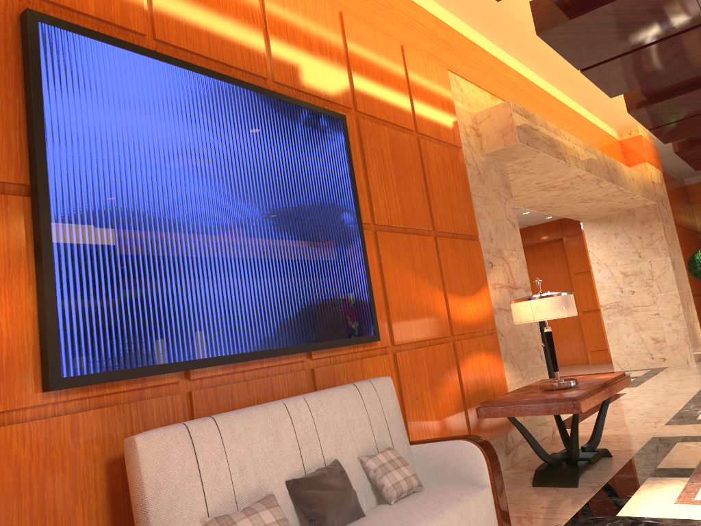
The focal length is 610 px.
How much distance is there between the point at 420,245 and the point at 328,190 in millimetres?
1088

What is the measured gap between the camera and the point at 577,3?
4.55 meters

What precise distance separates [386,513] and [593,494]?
1.84 metres

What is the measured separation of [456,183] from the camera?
16.8 ft

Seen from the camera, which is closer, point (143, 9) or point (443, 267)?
point (143, 9)

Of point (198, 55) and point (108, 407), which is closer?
point (108, 407)

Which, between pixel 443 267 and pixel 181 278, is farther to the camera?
pixel 443 267

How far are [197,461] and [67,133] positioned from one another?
1.35 metres

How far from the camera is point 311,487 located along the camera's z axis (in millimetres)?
2517

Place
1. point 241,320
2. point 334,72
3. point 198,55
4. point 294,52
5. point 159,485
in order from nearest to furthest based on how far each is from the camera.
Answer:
1. point 159,485
2. point 241,320
3. point 198,55
4. point 294,52
5. point 334,72

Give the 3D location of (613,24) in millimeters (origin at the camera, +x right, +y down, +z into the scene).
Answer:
(2067, -1682, 4776)

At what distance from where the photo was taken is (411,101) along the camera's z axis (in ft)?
15.9

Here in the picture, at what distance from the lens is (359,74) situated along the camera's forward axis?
4269 mm

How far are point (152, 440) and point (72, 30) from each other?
1.65m

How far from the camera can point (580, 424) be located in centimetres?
614

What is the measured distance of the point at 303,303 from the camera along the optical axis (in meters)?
3.21

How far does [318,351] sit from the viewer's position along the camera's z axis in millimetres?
3296

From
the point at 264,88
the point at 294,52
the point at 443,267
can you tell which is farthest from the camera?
the point at 443,267

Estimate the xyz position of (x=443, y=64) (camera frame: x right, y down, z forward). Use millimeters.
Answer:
(853, -1594, 5536)

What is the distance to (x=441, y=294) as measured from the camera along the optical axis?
4.50 m

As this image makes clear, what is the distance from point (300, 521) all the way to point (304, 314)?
3.43 ft

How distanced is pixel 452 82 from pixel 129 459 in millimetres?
4516

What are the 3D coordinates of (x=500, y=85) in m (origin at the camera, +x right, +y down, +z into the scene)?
(1.64, -1.66, 6.60)
